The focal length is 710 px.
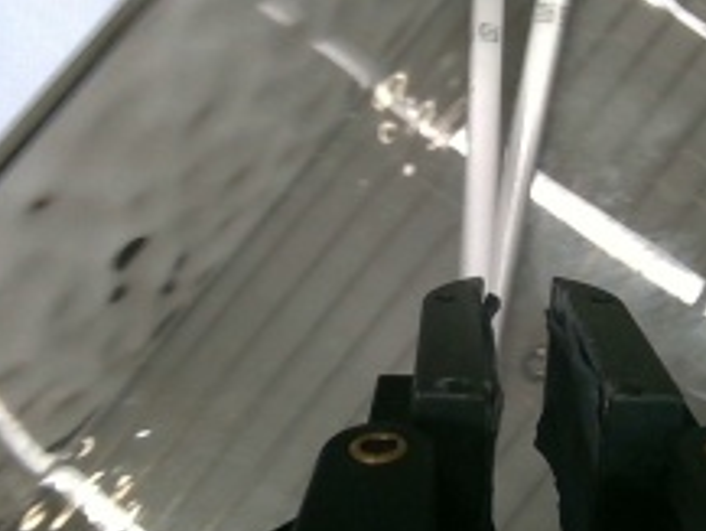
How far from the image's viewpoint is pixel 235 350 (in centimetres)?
17.1

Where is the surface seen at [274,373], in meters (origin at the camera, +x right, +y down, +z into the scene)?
(-0.017, 0.025, 0.168)

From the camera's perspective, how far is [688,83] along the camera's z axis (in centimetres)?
15.9

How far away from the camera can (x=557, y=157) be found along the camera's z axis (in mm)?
163

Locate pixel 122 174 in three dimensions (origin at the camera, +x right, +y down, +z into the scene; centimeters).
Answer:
(-4.0, -1.6, 13.1)

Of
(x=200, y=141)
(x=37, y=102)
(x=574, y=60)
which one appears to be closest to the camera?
(x=37, y=102)

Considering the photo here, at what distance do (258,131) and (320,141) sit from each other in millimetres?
24

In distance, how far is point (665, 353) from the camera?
0.487 feet

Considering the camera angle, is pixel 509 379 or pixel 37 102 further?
pixel 509 379

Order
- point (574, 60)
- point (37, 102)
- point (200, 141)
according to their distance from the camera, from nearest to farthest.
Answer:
point (37, 102) → point (200, 141) → point (574, 60)

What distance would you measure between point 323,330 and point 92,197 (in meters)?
0.060

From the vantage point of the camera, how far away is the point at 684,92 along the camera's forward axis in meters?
0.159

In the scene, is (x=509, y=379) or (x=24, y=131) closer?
(x=24, y=131)

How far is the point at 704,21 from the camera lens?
16.1 centimetres

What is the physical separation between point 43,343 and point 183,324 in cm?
3.6

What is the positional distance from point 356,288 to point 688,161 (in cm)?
8.3

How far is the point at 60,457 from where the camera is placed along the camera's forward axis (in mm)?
174

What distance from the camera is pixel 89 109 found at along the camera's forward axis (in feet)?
0.381

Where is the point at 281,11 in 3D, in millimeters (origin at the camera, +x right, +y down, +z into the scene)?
(-13, -47, 136)

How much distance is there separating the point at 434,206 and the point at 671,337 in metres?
0.062

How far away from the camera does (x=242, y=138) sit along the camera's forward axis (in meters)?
0.152

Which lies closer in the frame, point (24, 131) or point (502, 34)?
point (24, 131)

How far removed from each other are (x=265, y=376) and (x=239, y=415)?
0.011m
